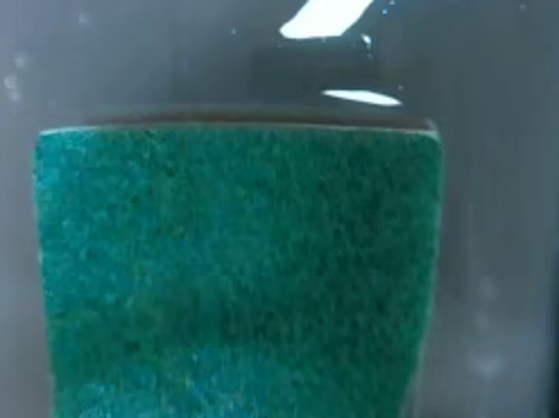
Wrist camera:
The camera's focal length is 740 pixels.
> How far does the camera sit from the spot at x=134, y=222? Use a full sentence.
In this image, the depth of the spot at x=134, y=222 is roughly 10.4 centimetres.
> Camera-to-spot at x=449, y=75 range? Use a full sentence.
The camera sees the spot at x=449, y=75 at a depth of 12.5 centimetres.
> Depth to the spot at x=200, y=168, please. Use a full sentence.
In this image, the depth of the spot at x=200, y=168 is roughly 10.4 centimetres.
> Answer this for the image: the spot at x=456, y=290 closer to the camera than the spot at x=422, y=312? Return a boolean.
False
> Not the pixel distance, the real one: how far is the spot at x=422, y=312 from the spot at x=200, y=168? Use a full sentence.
The estimated distance from the spot at x=200, y=168 to the spot at x=422, y=312 is 3.8 centimetres.
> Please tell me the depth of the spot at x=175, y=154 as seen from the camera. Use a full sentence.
Looking through the camera, the spot at x=175, y=154 is about 10.4 centimetres away.
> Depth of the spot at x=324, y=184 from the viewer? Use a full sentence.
The distance between the camera and the spot at x=324, y=184 comes out to 10.4 centimetres.
